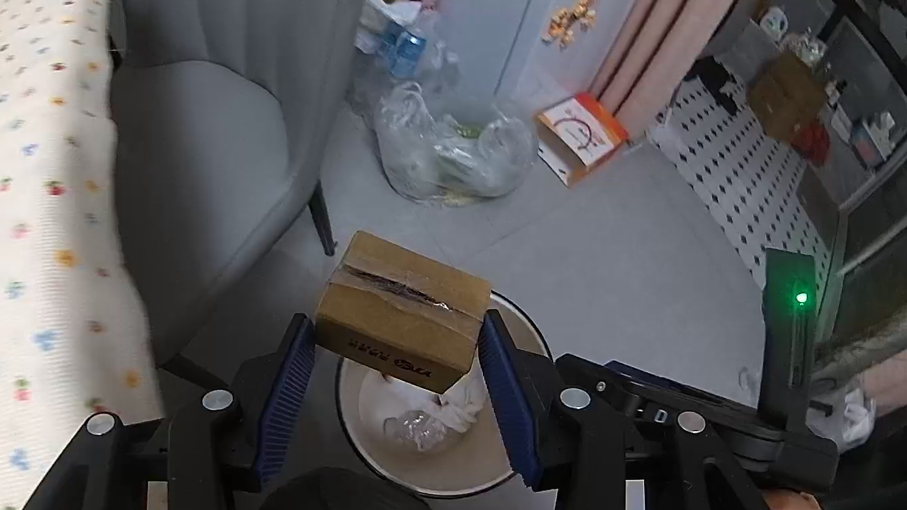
Camera depth of the round beige trash bin at (469, 467) relative to the small brown cardboard box at (395, 310): farther.
Vertical direction of the round beige trash bin at (469, 467) from the small brown cardboard box at (395, 310) in the frame: down
